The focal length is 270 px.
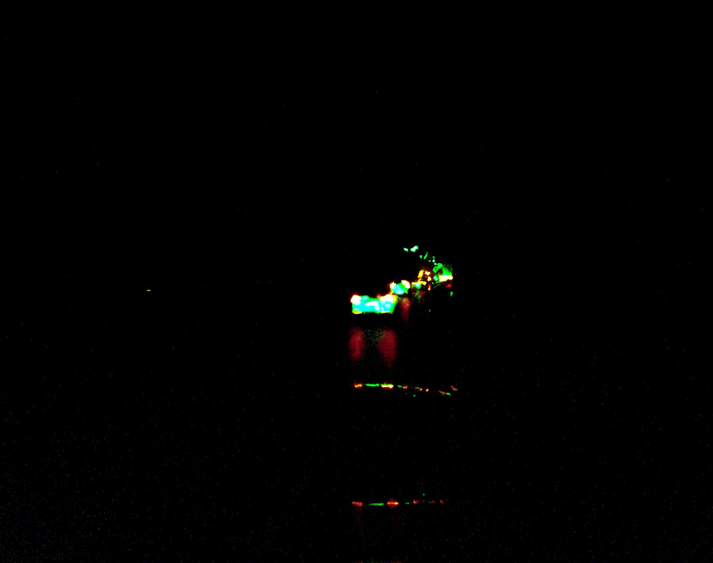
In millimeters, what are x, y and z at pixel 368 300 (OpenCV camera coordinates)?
(248, 742, 9861)

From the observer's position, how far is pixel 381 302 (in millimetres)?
9842

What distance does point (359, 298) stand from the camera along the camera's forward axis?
991cm

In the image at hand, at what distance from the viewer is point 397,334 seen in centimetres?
766

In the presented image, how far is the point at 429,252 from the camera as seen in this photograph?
195ft

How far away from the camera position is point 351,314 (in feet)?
32.5

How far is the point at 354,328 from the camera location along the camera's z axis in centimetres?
944

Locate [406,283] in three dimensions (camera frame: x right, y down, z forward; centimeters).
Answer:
(427, 37, 2517)

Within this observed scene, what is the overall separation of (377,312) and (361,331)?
1.71 meters

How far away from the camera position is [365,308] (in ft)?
32.4

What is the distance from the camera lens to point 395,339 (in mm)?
7049

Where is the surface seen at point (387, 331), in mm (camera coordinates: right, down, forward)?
(796, 1551, 8055)

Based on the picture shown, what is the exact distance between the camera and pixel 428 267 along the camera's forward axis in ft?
195

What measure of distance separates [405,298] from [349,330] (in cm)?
1706
